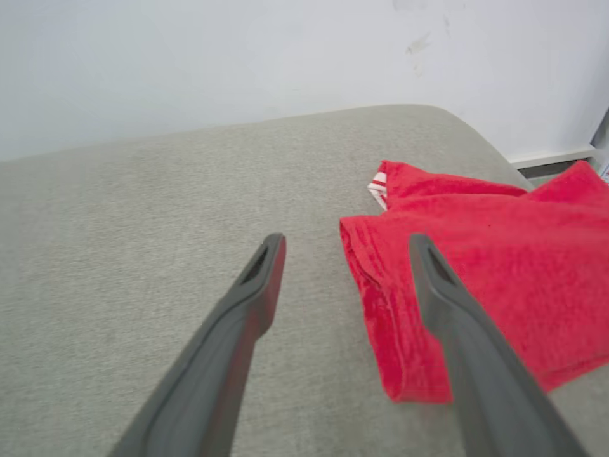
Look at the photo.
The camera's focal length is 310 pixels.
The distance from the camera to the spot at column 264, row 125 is 41.3 centimeters.
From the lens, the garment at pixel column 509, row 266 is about 17.7 centimeters away.
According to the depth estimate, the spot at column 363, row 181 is 29.2 centimeters from the camera.
